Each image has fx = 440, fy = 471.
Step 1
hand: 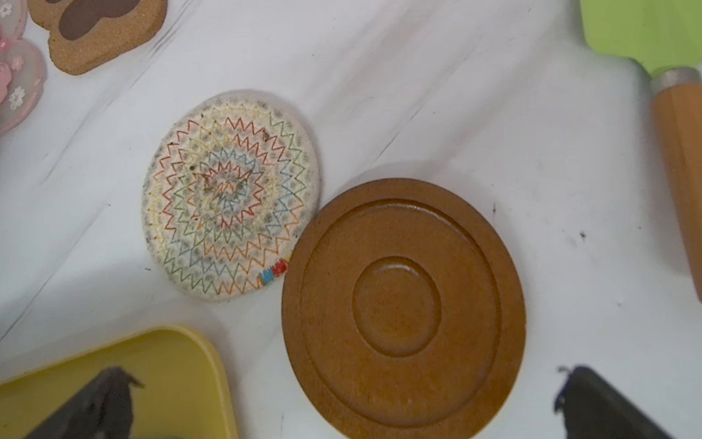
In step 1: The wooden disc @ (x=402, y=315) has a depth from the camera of 21.1 centimeters.
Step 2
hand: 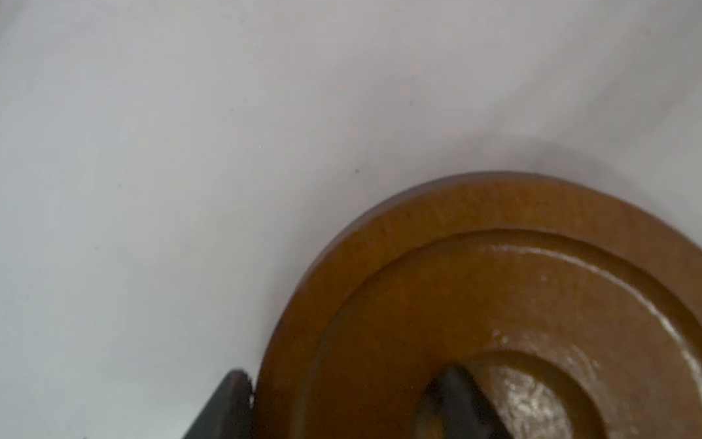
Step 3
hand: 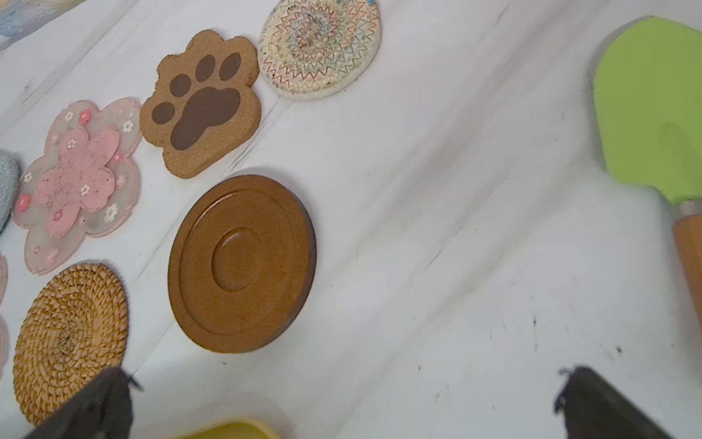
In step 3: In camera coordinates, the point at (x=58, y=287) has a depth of 35.6 centimeters.
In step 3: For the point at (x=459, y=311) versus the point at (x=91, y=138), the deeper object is the point at (x=91, y=138).
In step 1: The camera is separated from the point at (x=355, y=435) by 20.8 centimeters.
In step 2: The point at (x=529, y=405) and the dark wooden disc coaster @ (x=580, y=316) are 2.1 centimeters apart.
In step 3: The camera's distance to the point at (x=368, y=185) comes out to 29.0 centimeters.
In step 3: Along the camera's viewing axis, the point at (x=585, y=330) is 23.2 centimeters out.
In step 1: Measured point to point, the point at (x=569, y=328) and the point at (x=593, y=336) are 0.9 centimeters apart.
